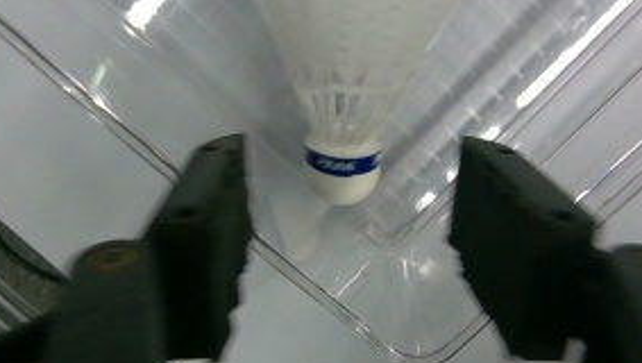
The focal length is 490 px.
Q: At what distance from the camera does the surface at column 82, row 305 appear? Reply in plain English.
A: Maybe 6.1 cm.
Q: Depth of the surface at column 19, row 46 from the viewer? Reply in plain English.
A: Looks like 17.8 cm.
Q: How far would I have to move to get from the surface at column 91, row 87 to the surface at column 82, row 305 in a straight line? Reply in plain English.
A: The distance is about 14.3 cm.
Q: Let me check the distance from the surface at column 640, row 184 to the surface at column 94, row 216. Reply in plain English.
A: Roughly 21.1 cm.
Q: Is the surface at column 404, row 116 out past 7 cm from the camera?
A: yes
